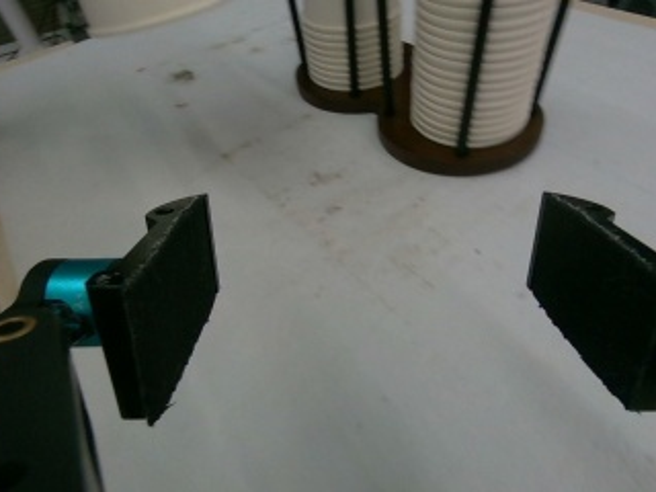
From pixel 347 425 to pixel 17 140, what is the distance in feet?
1.15

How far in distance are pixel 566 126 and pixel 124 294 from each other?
0.983 feet

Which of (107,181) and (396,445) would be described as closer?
(396,445)

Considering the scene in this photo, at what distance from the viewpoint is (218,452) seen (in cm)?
16.9

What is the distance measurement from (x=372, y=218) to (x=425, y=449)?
12.5 cm

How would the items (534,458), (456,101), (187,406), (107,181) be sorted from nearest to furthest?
(534,458)
(187,406)
(456,101)
(107,181)

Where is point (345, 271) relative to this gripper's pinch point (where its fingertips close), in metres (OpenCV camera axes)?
(-0.002, 0.006, 0.111)

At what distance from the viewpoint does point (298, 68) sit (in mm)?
361

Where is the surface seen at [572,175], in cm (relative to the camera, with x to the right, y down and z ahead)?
(14.2, -4.1, 25.4)

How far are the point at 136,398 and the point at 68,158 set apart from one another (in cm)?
31.1

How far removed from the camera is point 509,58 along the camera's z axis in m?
0.23

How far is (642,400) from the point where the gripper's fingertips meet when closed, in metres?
0.06

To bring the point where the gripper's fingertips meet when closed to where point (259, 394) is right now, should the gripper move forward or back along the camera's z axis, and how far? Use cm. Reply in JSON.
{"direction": "forward", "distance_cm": 7.1}

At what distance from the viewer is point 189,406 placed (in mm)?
184

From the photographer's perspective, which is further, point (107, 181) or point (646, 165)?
point (107, 181)

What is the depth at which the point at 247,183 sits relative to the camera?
283 millimetres

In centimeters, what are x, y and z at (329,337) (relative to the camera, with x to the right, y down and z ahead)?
(0.1, 4.1, 19.8)

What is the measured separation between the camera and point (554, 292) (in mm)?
100

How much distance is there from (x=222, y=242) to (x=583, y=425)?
18.8 centimetres

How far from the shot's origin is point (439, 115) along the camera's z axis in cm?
25.8

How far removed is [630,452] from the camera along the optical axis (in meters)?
0.15

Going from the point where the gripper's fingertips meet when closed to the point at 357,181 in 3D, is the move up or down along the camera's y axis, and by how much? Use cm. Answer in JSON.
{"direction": "up", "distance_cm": 4.6}

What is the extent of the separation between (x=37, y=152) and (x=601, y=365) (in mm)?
384

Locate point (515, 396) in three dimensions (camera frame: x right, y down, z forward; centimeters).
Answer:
(7.2, 5.8, 17.0)

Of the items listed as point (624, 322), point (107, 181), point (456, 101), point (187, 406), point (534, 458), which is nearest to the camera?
point (624, 322)

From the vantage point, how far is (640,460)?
0.15 meters

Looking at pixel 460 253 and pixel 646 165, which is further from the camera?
pixel 646 165
